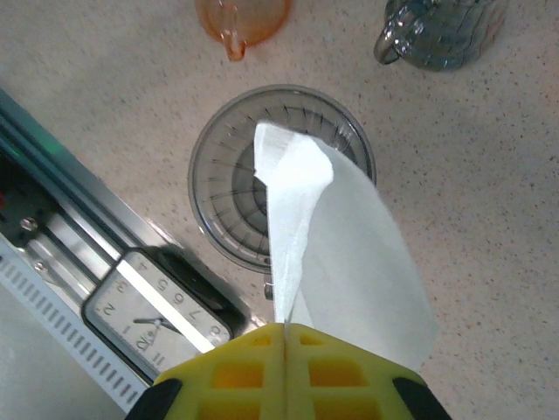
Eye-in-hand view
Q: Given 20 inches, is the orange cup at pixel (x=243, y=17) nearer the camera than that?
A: yes
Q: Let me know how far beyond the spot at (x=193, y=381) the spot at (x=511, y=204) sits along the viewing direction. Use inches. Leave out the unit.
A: 10.6
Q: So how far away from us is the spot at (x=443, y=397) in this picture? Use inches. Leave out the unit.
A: 13.1
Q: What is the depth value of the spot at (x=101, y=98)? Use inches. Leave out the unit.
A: 15.6
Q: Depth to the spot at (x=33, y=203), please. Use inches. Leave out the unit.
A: 15.4
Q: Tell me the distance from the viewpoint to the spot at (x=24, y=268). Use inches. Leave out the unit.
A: 15.8
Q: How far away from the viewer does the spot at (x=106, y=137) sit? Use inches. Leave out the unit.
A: 15.5
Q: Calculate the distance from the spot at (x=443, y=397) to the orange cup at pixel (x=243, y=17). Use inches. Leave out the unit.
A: 16.6
